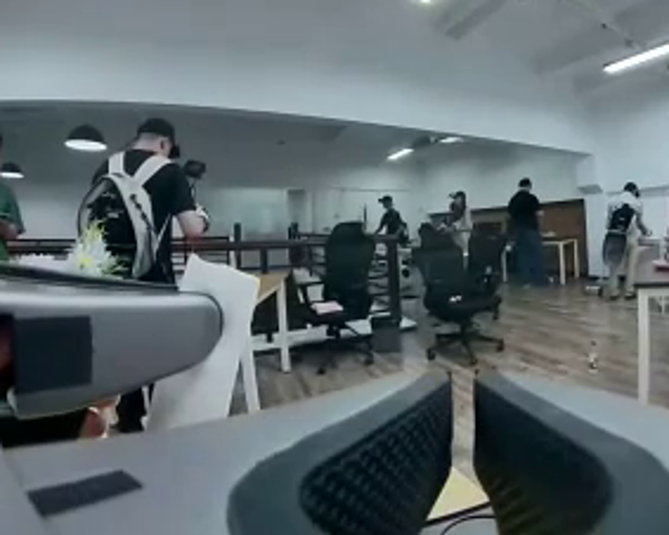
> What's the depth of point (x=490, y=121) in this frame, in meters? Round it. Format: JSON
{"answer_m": 3.82}
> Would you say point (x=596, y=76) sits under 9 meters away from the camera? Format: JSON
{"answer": true}
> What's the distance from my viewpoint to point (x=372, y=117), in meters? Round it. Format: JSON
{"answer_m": 3.39}
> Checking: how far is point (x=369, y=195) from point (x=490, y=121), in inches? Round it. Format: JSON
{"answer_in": 92}
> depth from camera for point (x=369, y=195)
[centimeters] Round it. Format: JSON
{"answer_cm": 566}
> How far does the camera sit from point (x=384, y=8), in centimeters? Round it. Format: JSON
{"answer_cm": 330}
